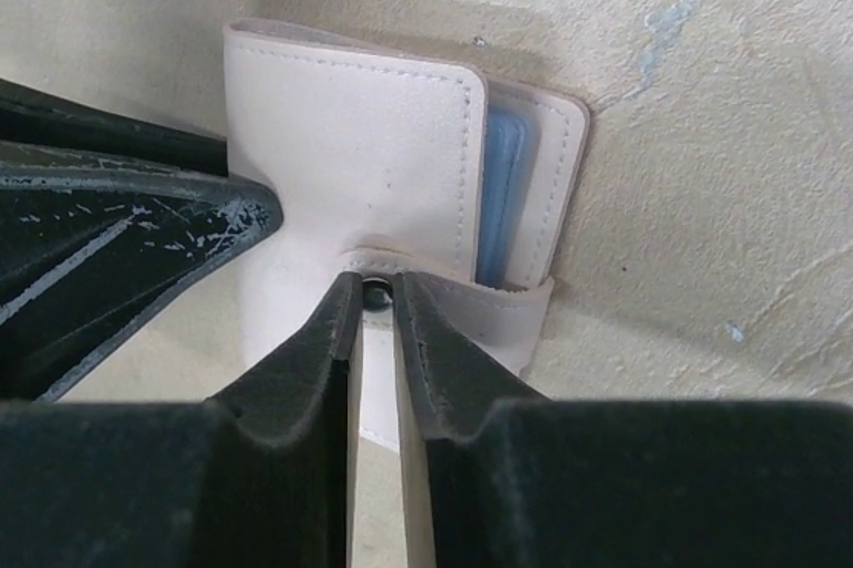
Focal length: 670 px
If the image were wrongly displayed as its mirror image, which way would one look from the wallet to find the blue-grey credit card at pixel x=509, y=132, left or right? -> left
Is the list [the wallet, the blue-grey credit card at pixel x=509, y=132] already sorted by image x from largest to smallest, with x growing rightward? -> no
